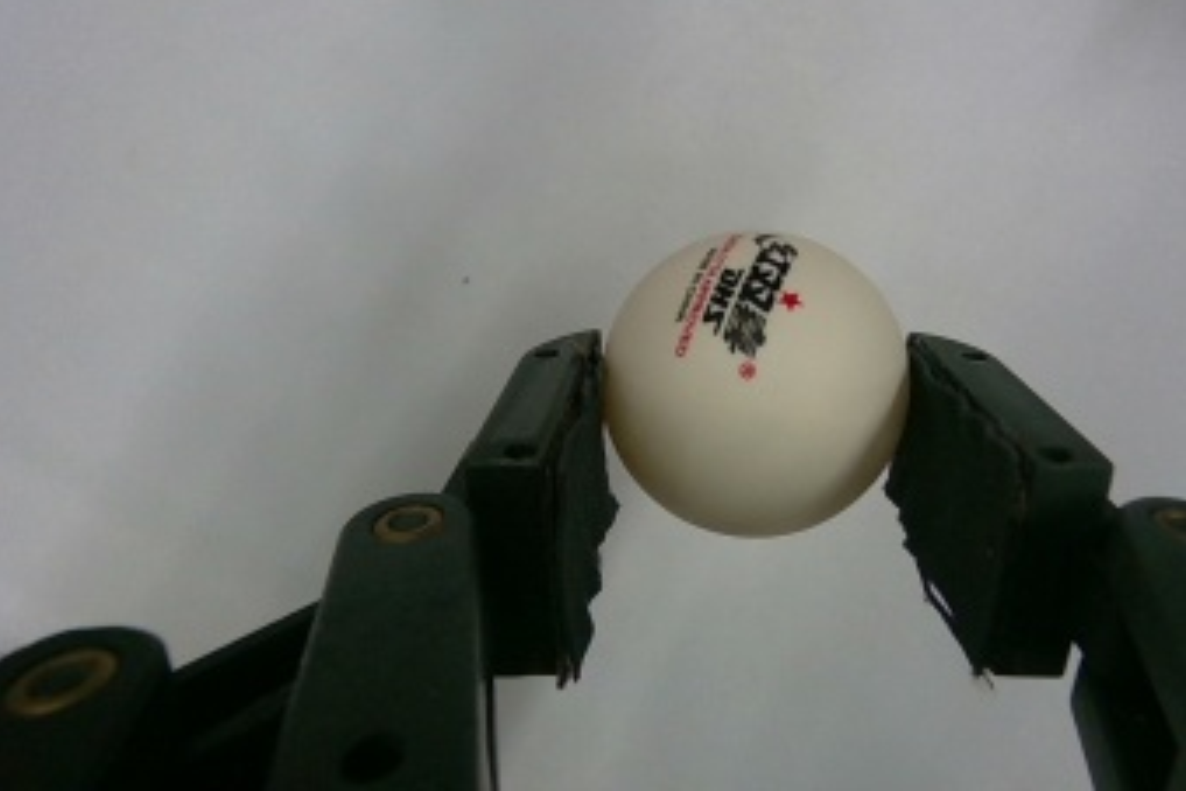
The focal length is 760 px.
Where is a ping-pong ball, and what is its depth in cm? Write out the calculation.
Location: (757, 362)
Endpoints: (606, 385), (904, 385)
Size in the image = 904 - 606 = 298 px
True size ≈ 3.7 cm
Distance = focal length * true size / size in the image = 760 * 3.7 / 298 = 9.4 cm
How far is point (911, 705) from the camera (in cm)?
20.8
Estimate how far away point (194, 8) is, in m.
0.203
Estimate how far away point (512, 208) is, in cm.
20.5
